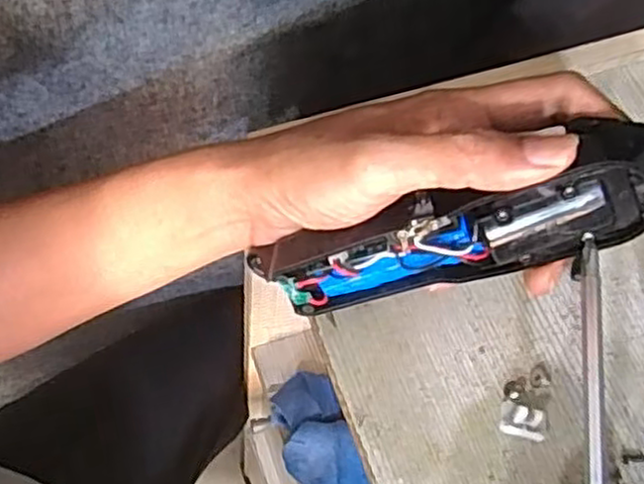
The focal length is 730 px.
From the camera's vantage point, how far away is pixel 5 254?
354mm

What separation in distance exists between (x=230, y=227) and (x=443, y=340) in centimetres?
10.9

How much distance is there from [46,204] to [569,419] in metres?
0.259

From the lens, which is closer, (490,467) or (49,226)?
(490,467)

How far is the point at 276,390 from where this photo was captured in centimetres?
59.3

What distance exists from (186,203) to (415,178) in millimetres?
109

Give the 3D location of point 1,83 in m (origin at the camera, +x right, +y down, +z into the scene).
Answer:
(-0.190, -0.094, 0.428)

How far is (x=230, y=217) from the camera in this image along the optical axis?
1.069ft

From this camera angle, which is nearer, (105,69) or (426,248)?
(426,248)

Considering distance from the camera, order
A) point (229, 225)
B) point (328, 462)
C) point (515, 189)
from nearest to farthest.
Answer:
1. point (515, 189)
2. point (229, 225)
3. point (328, 462)

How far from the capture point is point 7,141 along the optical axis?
0.469 meters

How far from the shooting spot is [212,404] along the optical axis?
0.665 meters

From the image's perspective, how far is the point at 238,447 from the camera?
114.7 cm

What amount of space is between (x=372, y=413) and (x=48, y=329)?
0.575ft

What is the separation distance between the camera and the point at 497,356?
33.7 cm

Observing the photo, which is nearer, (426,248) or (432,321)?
(426,248)

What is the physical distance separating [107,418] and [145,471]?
60 millimetres

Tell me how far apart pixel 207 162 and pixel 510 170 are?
5.03 inches

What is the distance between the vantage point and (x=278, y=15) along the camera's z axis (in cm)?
46.7

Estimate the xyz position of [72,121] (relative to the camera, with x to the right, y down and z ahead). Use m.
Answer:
(-0.166, -0.080, 0.482)

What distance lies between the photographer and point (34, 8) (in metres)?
0.394

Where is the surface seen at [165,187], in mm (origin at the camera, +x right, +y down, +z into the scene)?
(-70, -24, 328)

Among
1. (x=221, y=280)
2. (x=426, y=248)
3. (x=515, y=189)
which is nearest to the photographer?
(x=515, y=189)
